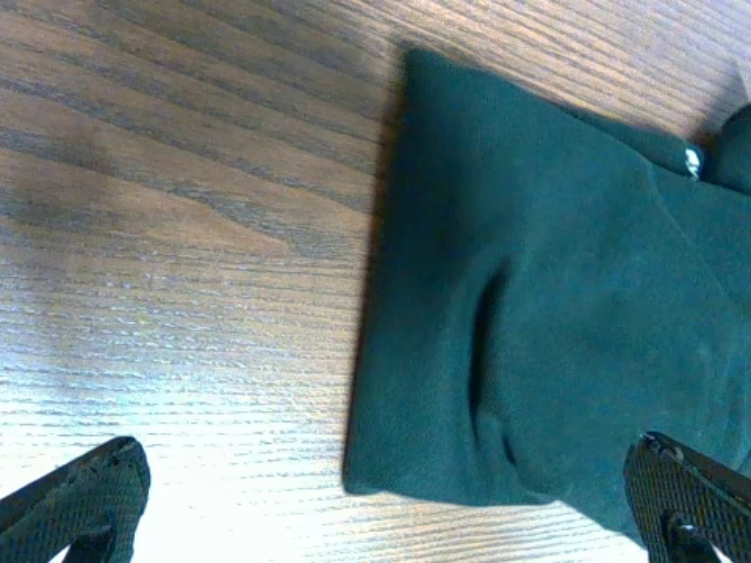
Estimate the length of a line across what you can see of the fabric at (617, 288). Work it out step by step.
Real size ≈ 19.1 cm
Edges: (589, 515), (638, 131)
Apparent size = √((638 - 589)² + (515 - 131)²) = 387 px
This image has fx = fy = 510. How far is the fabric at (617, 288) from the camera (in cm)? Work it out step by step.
Distance from the camera = focal length · real size / apparent size = 510 · 19.1 / 387 = 25.2 cm
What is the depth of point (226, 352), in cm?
17.5
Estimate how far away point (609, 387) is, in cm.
23.1
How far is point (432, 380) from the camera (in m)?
0.203
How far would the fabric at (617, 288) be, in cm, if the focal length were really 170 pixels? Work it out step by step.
Distance from the camera = focal length · real size / apparent size = 170 · 19.1 / 387 = 8.4 cm
